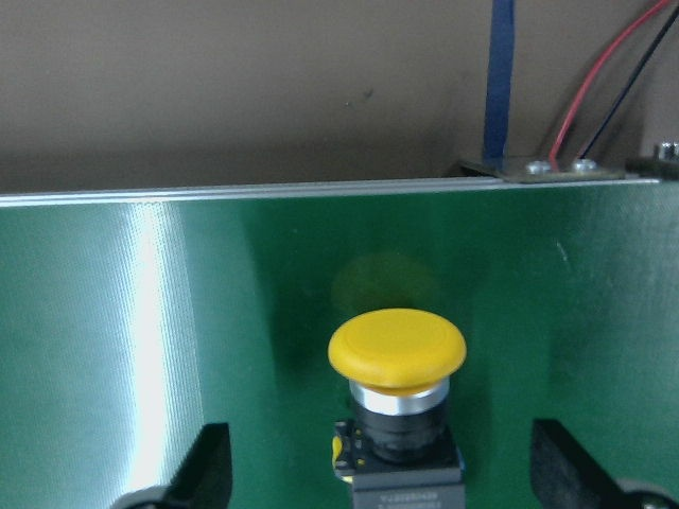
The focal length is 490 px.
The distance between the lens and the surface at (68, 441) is 0.17 metres.
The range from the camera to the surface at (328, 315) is 0.16 metres.
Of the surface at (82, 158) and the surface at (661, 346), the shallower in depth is the surface at (661, 346).
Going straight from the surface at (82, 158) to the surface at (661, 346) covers 0.24 metres.
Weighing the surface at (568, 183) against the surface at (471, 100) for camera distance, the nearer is the surface at (568, 183).
